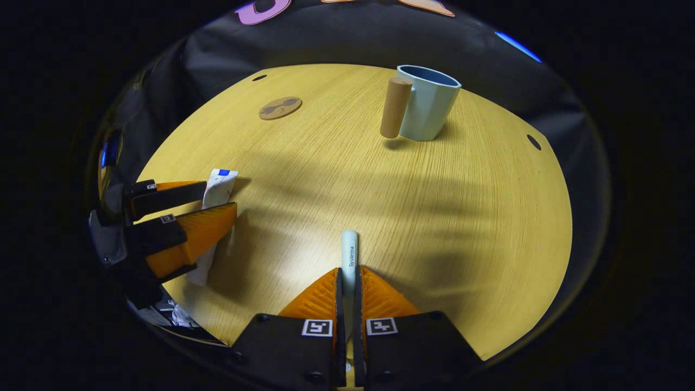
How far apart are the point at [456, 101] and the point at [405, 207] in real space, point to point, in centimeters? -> It comes to 33.4 centimeters.
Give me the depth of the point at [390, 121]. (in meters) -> Maybe 0.160 meters.
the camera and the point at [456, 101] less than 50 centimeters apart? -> Yes
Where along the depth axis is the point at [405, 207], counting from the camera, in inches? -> Somewhere near 6.5 inches.
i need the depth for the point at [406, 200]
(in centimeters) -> It's 16.9 centimeters away.
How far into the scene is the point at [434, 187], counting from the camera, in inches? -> It's about 6.8 inches away.
